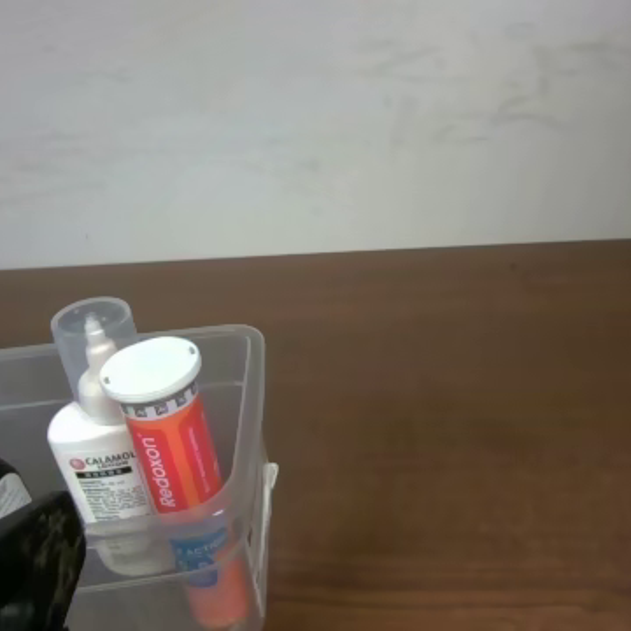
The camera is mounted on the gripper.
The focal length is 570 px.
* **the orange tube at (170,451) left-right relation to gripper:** Left
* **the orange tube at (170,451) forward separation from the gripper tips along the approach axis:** 9.2 cm
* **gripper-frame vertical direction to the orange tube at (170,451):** Down
